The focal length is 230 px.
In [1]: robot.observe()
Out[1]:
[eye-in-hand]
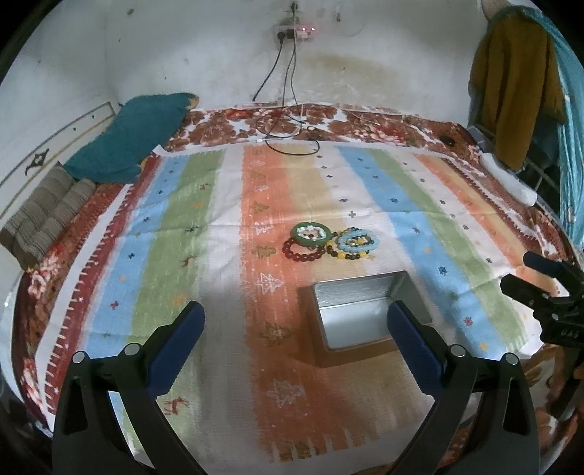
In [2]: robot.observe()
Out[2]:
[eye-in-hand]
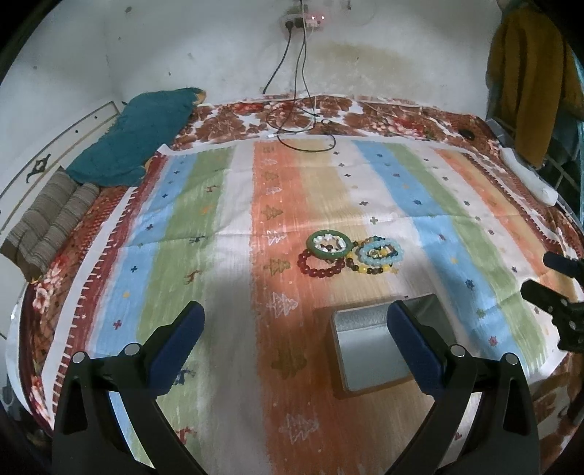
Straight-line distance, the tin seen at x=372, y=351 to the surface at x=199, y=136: 82.3 cm.
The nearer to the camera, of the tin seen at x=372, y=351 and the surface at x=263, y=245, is the tin seen at x=372, y=351.
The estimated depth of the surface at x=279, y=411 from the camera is 19.5 cm.
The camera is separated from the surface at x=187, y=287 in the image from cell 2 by 31.3 cm.
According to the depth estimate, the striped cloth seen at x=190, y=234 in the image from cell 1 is 40.1 cm from the camera.
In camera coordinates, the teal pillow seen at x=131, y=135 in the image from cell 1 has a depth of 57.6 cm.
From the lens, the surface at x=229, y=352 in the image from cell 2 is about 24.6 cm away.
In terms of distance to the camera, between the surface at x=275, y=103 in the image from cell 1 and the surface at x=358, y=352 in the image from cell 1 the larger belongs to the surface at x=275, y=103 in the image from cell 1.
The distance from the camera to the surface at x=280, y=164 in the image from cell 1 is 61.0 cm.
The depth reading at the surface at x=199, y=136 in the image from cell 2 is 70.2 cm.
